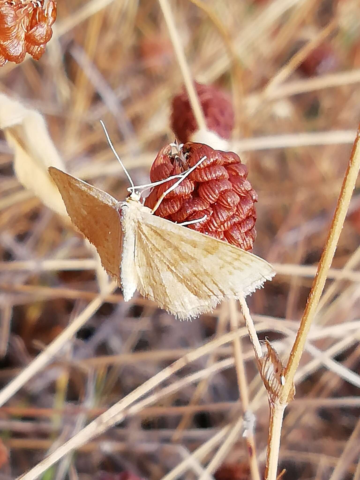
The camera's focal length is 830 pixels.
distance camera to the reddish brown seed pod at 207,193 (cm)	7.4
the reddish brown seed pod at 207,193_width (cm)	0.8
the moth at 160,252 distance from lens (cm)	7.6
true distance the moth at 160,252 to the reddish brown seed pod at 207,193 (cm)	0.7
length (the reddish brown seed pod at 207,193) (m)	0.011
